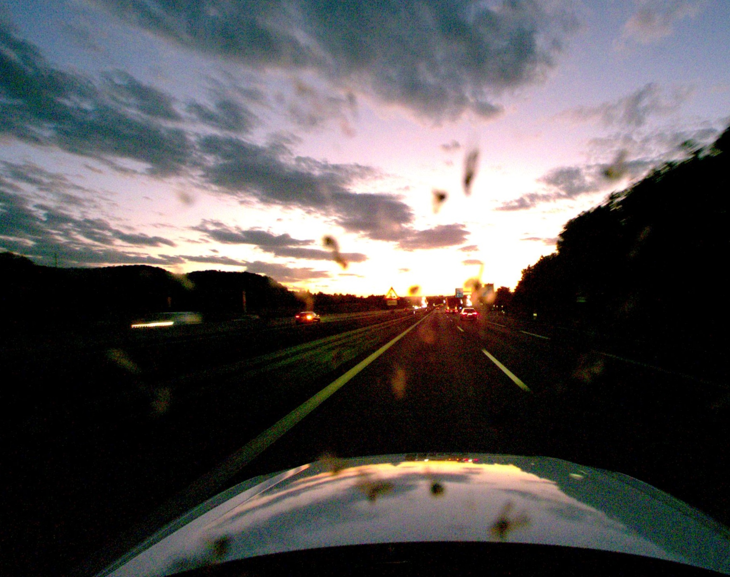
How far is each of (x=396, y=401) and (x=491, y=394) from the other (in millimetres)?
1663

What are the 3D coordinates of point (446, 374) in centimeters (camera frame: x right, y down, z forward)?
(181, 191, 863)

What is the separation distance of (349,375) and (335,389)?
1615 millimetres

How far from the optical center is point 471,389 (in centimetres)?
697

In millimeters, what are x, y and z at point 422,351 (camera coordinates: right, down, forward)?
(1946, 2137, 13357)

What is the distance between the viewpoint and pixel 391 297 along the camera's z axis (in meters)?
30.3

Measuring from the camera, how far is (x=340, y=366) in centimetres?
1030

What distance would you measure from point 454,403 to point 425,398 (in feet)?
1.89

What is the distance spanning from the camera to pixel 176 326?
34.7 metres

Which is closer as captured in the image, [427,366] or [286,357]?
[286,357]

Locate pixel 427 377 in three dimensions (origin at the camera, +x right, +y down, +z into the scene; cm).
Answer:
(134, 190, 830)

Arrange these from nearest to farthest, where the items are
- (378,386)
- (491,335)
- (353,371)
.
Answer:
(378,386)
(353,371)
(491,335)

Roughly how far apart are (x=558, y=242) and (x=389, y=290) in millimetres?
38213

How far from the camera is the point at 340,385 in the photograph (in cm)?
782

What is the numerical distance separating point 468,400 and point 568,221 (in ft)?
193

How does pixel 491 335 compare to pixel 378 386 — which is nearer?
pixel 378 386

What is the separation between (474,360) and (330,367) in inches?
155

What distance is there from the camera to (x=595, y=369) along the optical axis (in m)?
8.31

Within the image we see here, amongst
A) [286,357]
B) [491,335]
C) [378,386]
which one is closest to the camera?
[378,386]

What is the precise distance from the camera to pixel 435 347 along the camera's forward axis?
14387 millimetres

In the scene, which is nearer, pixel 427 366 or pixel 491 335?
pixel 427 366

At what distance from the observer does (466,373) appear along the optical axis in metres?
8.64

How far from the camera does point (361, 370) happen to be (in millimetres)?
9598
